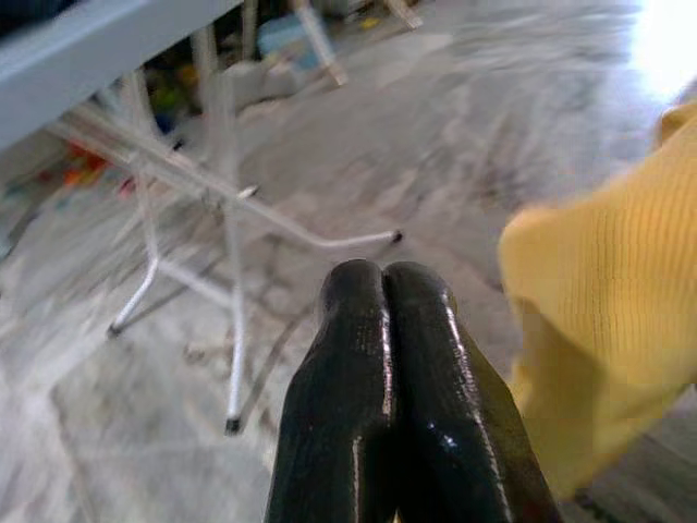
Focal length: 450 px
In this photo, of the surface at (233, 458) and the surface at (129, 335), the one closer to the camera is the surface at (233, 458).
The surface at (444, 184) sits 1.176 m from the camera.
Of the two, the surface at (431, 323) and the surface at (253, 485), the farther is the surface at (253, 485).
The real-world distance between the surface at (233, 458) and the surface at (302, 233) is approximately 0.446 m.
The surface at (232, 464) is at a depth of 0.817 m.
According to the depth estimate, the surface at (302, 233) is 0.896 m from the camera.
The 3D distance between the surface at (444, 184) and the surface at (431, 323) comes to 1.150 m.
